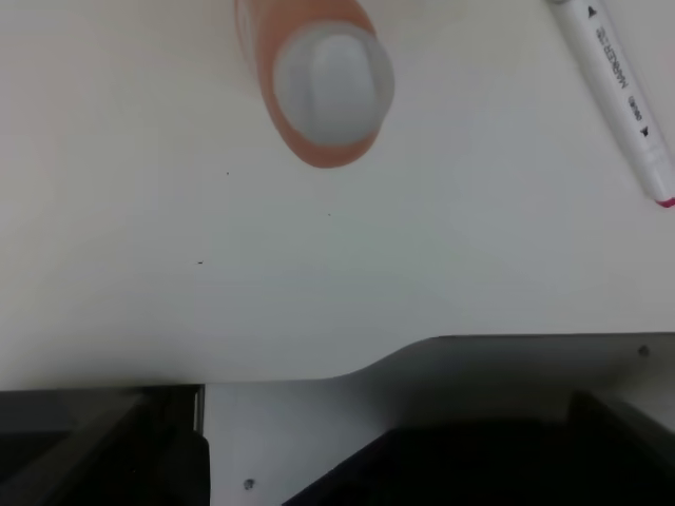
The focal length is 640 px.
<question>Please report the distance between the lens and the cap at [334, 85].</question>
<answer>5.7 inches</answer>
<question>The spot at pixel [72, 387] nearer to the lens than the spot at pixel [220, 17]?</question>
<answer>No</answer>
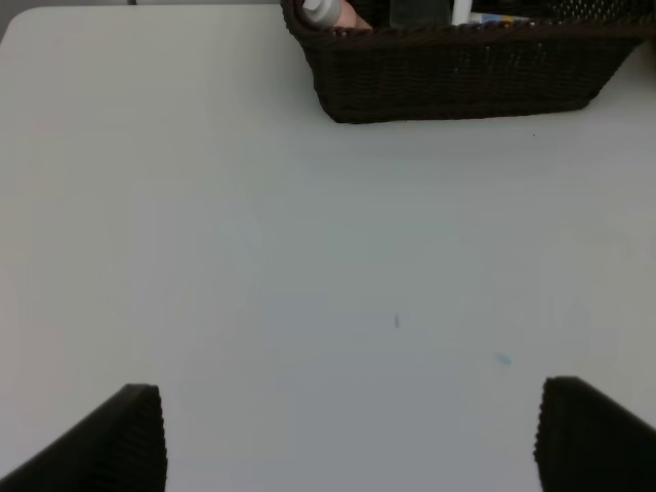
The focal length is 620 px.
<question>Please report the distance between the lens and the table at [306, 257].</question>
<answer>18.0 inches</answer>
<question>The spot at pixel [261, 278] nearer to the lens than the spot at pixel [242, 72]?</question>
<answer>Yes</answer>
